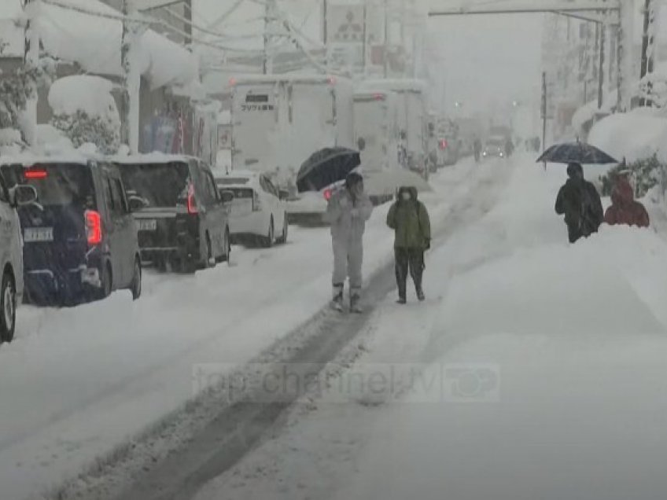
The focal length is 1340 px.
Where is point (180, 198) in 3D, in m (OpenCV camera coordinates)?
(-2.22, -0.75, 19.52)

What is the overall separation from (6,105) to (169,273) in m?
7.05

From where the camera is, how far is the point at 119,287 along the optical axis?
16313mm

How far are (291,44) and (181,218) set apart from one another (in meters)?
48.1

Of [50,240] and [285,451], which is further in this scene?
[50,240]

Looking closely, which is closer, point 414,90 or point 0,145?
point 0,145

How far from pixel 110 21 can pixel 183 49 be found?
240 inches

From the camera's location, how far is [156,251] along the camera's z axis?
64.6 feet

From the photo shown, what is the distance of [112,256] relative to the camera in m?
15.6

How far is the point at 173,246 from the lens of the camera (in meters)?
19.6

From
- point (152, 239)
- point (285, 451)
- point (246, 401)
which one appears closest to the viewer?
point (285, 451)

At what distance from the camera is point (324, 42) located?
237 feet

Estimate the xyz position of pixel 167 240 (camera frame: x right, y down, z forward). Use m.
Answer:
(-2.42, -0.13, 19.63)

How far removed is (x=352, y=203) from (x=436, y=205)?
1001 inches

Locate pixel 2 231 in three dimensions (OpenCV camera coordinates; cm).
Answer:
(-322, -18, 1307)

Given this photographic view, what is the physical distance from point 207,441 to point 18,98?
56.6 ft

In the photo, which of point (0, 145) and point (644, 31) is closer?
point (0, 145)

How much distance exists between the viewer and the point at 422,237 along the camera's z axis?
16.7 meters

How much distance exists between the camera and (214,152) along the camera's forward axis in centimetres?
6222

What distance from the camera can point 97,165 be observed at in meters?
15.6

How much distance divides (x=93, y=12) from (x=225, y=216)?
1205 cm

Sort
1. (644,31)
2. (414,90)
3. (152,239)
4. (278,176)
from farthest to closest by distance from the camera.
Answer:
(414,90), (644,31), (278,176), (152,239)

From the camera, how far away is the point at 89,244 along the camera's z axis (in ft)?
49.2
